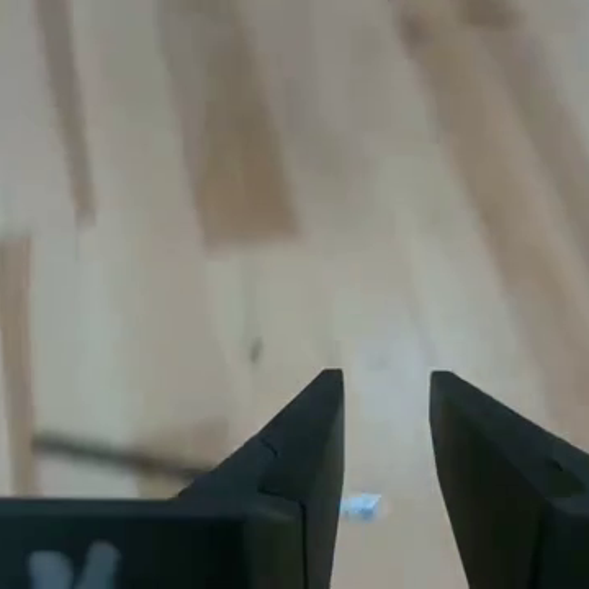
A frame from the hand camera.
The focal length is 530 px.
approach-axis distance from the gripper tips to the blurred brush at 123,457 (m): 0.067
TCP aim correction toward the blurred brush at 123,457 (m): 0.090 to the left; 0.069 down
